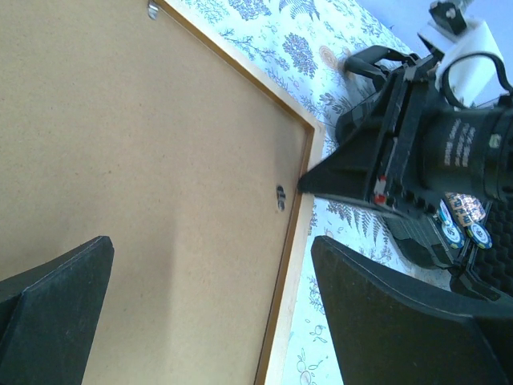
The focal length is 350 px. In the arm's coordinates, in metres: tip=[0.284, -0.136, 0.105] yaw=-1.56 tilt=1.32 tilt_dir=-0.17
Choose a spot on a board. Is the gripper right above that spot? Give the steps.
Board: pixel (76, 128)
Spot straight below the gripper: (132, 271)
Gap right in the image ~ -0.048 m
Gap up in the image ~ 0.089 m
Image right, in the arm's axes = (cos(yaw), sin(yaw)) = (cos(-1.56), sin(-1.56)) = (0.011, -1.000)
Image up, in the arm's axes = (-sin(yaw), cos(yaw)) = (1.000, 0.011)
Move = gap right * image right + gap up * image up = -0.048 * (0.011, -1.000) + 0.089 * (1.000, 0.011) = (0.088, 0.049) m
New position = tip + move = (0.284, -0.136) + (0.088, 0.049) = (0.372, -0.087) m
Distance to move = sqrt(0.088**2 + 0.049**2) = 0.101 m
Lined up (within 0.02 m)? 0.101 >= 0.02, so no
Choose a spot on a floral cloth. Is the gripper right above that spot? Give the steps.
Floral cloth: pixel (296, 35)
Spot straight below the gripper: (132, 271)
Gap right in the image ~ 0.180 m
Gap up in the image ~ 0.306 m
Image right, in the arm's axes = (cos(yaw), sin(yaw)) = (cos(-1.56), sin(-1.56)) = (0.011, -1.000)
Image up, in the arm's axes = (-sin(yaw), cos(yaw)) = (1.000, 0.011)
Move = gap right * image right + gap up * image up = 0.180 * (0.011, -1.000) + 0.306 * (1.000, 0.011) = (0.308, -0.177) m
New position = tip + move = (0.284, -0.136) + (0.308, -0.177) = (0.592, -0.313) m
Distance to move = sqrt(0.308**2 + (-0.177)**2) = 0.355 m
Lined up (within 0.02 m)? 0.355 >= 0.02, so no
